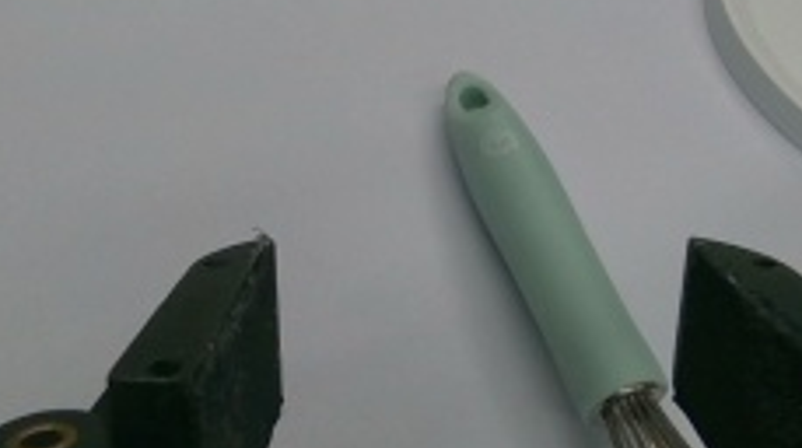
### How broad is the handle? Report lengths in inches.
0.9 in

